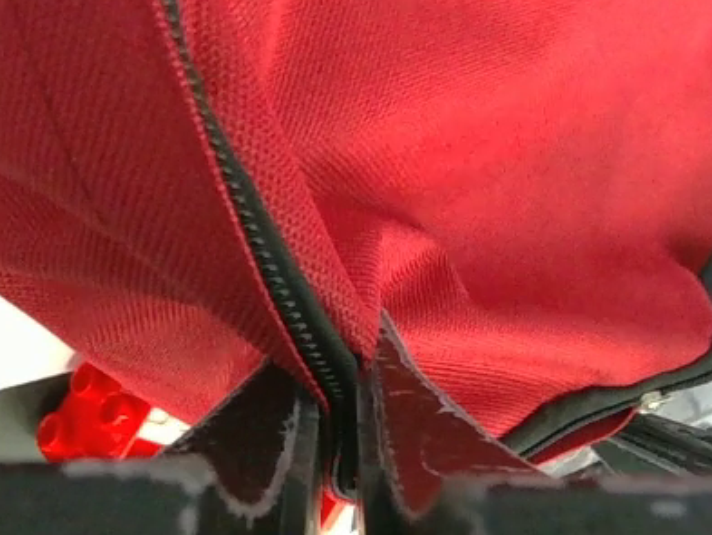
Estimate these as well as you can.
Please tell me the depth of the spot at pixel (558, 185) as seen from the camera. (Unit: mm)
236
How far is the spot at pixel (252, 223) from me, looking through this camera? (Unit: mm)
104
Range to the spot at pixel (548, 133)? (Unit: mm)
225
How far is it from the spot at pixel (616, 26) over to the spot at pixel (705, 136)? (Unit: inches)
2.8
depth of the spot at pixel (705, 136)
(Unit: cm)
27.1
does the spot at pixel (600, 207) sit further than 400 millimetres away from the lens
No.
